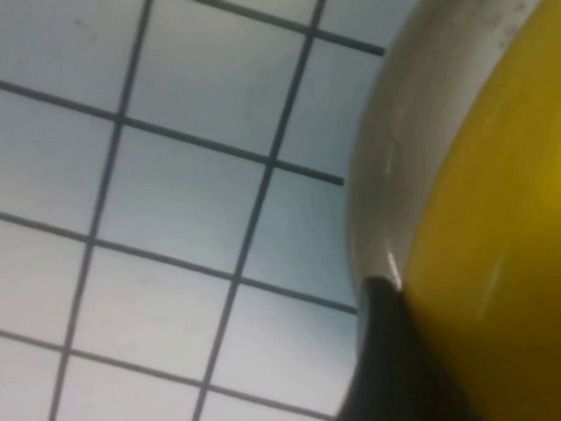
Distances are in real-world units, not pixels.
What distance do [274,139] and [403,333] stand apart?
0.320 feet

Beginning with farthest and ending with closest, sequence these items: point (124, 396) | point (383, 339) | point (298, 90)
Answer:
point (124, 396) > point (298, 90) > point (383, 339)

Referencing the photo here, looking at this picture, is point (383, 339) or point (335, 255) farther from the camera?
point (335, 255)

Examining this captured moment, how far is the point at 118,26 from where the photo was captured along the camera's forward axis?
0.171 meters

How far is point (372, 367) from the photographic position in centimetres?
8.0

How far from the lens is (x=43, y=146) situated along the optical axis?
0.587 feet

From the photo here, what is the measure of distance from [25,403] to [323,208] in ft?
0.425

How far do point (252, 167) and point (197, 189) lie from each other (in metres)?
0.020

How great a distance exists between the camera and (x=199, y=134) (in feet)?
0.573

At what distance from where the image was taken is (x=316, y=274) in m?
0.180

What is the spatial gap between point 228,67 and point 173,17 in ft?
0.075

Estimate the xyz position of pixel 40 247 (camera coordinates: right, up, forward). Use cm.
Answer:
(-8.2, -0.9, 18.4)

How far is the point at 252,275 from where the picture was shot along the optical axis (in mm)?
181

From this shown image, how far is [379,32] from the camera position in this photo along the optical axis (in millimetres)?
164

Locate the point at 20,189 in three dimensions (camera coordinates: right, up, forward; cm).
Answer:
(-8.7, 1.1, 18.2)

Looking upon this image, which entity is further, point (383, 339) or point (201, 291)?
point (201, 291)

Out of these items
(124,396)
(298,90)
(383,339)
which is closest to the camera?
(383,339)

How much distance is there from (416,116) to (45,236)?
130mm

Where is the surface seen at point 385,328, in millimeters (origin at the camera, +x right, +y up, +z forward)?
(18, -18, 92)

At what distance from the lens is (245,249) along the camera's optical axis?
180 mm

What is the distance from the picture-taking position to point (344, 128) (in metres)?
0.170

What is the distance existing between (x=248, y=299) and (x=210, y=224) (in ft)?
0.094

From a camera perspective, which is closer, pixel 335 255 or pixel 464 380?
pixel 464 380
